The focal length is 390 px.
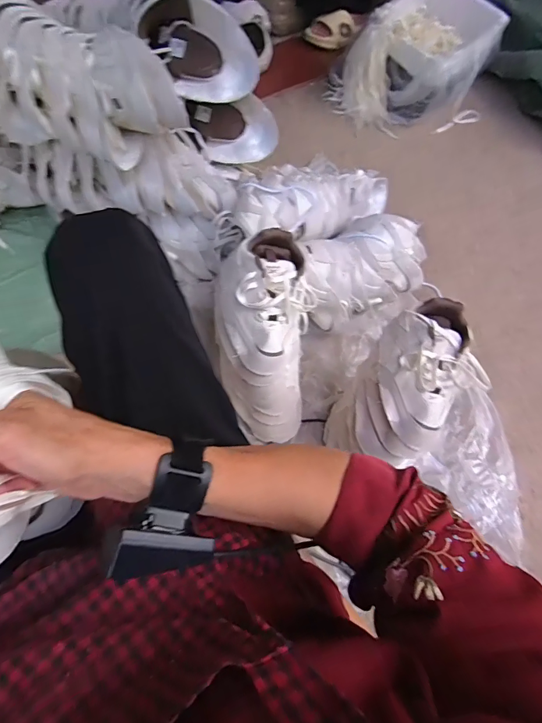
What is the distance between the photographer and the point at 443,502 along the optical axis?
0.970 feet

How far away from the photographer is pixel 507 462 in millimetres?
750

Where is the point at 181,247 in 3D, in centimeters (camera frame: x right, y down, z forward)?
(-17.5, -22.7, 74.3)

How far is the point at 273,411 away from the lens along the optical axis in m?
0.671

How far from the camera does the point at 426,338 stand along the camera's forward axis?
1.855ft

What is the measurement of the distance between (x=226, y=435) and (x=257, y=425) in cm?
37.5

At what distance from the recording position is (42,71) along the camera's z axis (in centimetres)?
53.0

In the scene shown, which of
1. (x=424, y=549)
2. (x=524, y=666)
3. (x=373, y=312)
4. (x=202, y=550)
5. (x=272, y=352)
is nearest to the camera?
(x=524, y=666)

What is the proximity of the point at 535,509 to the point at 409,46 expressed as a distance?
1061 millimetres

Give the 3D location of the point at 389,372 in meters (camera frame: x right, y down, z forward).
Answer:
(0.179, 0.014, 0.593)

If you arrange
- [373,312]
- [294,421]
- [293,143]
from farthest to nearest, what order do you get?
[293,143] > [373,312] > [294,421]

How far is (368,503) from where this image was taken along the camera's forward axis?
0.284m

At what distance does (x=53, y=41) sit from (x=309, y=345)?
0.635 metres

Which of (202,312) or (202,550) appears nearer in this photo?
(202,550)

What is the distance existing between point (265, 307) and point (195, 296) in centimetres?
26.1

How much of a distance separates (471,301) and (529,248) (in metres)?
0.220

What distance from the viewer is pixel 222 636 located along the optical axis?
0.229m

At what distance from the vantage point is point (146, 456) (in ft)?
0.821

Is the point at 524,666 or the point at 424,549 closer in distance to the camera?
the point at 524,666

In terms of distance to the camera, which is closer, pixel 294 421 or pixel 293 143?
pixel 294 421

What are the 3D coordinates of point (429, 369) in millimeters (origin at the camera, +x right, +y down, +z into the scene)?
(230, 9, 569)

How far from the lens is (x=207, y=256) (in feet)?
2.504

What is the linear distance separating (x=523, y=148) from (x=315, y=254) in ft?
2.722
